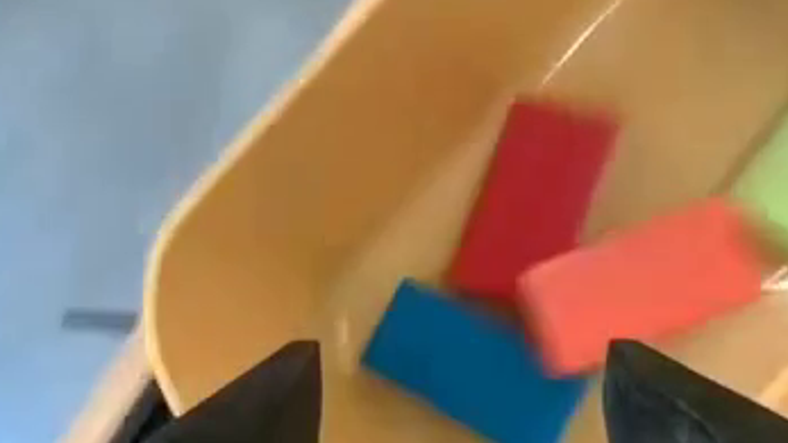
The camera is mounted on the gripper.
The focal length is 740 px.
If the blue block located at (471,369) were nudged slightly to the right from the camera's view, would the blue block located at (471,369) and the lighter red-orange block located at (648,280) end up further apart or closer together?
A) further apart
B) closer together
B) closer together
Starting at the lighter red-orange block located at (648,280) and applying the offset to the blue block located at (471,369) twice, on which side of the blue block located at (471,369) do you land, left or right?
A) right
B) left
B) left
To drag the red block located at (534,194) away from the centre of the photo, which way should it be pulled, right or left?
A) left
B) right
B) right
